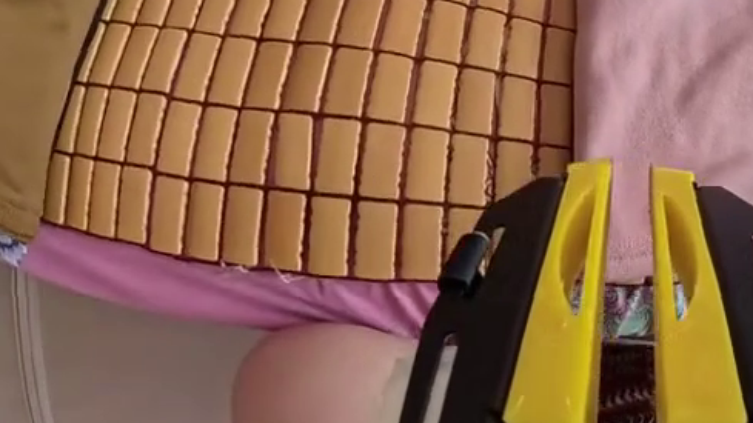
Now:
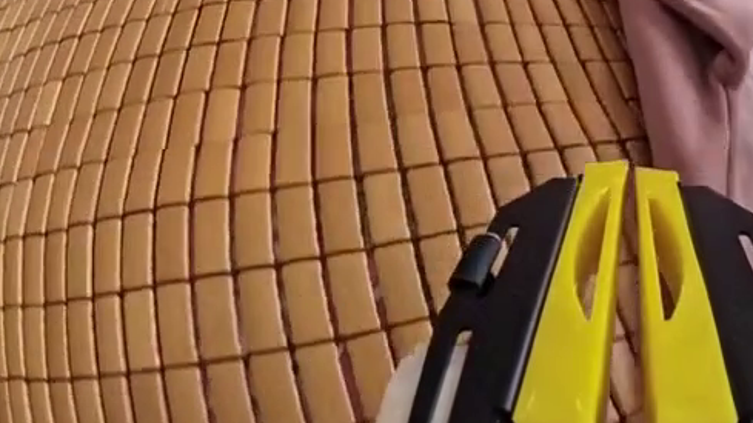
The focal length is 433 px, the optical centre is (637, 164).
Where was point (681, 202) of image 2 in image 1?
moved
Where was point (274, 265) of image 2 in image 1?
out of view
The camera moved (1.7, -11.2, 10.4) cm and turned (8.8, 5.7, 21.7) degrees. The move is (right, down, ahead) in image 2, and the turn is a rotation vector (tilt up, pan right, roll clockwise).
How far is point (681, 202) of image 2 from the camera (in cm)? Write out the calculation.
In image 1: it moved, so can't triangulate
Depth by eye: about 10.7 cm
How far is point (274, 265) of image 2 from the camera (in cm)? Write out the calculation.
In image 1: out of view, so can't triangulate
Depth by eye: about 14.6 cm
